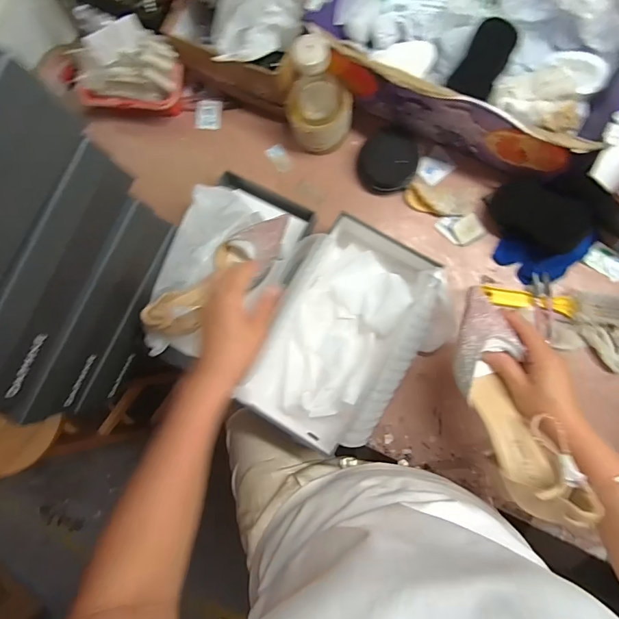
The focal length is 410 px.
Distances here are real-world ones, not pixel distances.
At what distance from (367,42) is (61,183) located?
47.7cm

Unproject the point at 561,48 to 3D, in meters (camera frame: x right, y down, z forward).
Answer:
(0.347, -0.359, 0.564)

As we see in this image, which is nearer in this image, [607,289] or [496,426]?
[496,426]

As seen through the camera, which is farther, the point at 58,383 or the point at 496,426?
the point at 58,383

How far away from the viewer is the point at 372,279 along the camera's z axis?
0.565 metres

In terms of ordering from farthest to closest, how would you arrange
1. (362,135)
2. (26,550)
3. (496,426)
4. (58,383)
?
(26,550) → (362,135) → (58,383) → (496,426)

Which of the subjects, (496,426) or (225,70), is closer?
(496,426)

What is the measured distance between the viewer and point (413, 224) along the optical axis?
0.638 m

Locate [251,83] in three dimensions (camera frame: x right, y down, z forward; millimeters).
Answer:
(-86, -337, 609)

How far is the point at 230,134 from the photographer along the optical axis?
681 millimetres

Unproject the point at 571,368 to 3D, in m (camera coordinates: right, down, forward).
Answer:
(0.376, 0.084, 0.588)

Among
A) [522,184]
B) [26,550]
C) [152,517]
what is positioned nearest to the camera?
[152,517]

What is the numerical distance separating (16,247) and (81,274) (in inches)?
3.44

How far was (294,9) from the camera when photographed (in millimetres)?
568

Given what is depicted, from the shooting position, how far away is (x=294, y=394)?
1.910ft

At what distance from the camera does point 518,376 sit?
45.5 centimetres

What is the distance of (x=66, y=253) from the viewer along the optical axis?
42.5 cm

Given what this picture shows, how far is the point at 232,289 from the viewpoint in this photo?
416 mm

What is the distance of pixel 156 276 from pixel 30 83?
0.967 ft

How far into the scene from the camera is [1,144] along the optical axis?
31.4 cm

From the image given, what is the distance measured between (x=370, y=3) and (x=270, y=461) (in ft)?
2.293

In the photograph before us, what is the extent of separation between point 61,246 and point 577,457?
1.845ft

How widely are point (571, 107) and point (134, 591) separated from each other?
0.709 meters
